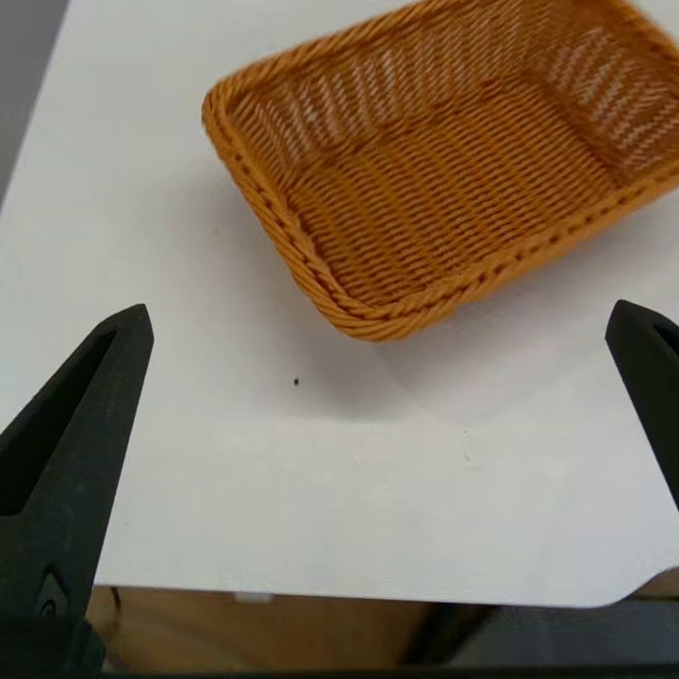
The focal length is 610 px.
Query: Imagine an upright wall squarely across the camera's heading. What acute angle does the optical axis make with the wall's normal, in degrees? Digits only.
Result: 66
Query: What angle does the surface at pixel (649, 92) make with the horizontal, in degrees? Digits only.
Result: 76
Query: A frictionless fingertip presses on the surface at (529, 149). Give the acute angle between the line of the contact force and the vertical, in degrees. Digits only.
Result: 2
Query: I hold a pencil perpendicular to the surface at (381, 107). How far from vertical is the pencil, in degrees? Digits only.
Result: 73
